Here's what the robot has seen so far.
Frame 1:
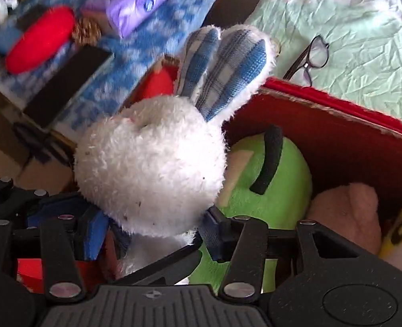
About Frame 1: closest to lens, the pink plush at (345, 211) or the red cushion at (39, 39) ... the pink plush
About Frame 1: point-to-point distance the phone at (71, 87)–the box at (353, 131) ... 39.2 centimeters
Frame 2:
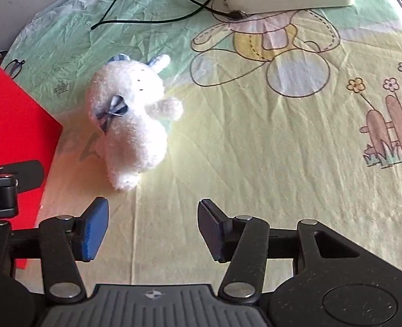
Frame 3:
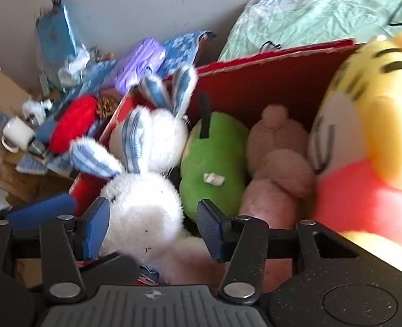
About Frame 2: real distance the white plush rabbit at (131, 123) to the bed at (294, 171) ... 14.3 centimeters
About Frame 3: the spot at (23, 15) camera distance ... 93.3 centimeters
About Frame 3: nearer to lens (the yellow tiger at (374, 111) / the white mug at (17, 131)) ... the yellow tiger
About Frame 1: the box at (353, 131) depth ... 16.4 centimeters
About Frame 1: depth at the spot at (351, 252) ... 7.5 centimeters
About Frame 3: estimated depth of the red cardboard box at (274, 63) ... 22.8 centimeters
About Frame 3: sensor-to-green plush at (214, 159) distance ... 24.6 centimeters
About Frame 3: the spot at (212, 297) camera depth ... 5.9 centimeters
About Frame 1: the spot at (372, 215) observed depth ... 16.0 centimeters
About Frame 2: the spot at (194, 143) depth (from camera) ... 28.1 centimeters
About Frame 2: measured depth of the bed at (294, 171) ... 23.5 centimeters
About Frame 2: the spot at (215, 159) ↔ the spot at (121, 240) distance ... 11.2 centimeters
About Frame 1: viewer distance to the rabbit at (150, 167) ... 11.2 centimeters
